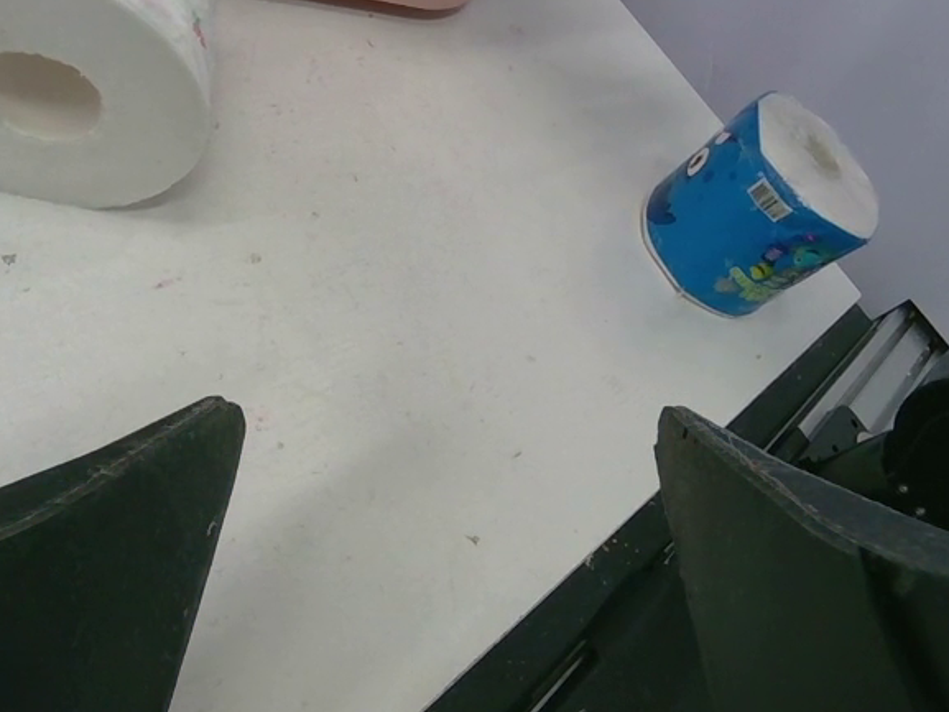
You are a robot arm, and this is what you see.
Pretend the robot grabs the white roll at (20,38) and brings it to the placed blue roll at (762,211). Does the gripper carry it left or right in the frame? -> right
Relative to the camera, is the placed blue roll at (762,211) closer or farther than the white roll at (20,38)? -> farther
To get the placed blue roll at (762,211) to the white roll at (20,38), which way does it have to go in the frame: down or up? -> up
